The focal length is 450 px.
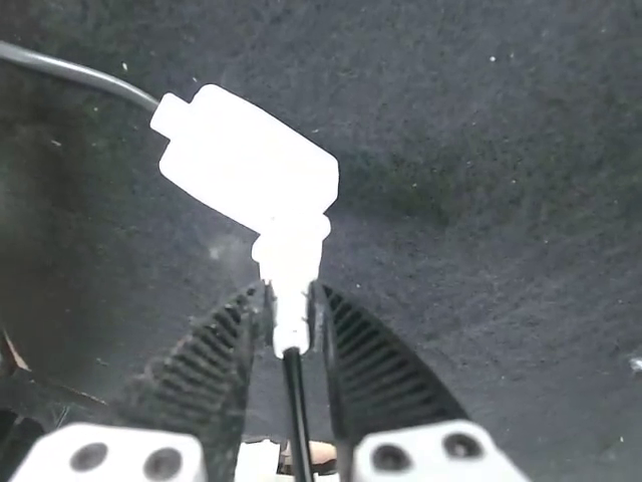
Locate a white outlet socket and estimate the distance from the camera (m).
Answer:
(246,166), 0.133 m

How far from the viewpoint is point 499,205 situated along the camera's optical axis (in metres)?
0.150

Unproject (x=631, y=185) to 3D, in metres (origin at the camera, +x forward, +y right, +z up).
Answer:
(0.142, 0.099, 0.015)

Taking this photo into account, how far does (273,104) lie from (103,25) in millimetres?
50

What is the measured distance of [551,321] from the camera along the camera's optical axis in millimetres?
182

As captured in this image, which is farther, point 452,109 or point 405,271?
point 405,271

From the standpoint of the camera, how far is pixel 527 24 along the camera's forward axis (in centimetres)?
11.6

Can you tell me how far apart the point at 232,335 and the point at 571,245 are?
0.122 m

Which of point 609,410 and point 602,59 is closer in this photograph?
point 602,59

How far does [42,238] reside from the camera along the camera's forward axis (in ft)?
0.583

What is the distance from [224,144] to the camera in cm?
13.2

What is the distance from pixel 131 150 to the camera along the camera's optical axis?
14.9cm

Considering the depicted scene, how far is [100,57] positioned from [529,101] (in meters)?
0.122

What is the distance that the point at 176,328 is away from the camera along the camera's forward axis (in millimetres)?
204

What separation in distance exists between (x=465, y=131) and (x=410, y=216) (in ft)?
0.112

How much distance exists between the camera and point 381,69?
12.6cm

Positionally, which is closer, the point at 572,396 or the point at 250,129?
the point at 250,129

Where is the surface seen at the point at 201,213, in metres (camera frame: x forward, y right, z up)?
(0.163, -0.041, 0.008)

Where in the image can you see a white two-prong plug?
[291, 251]
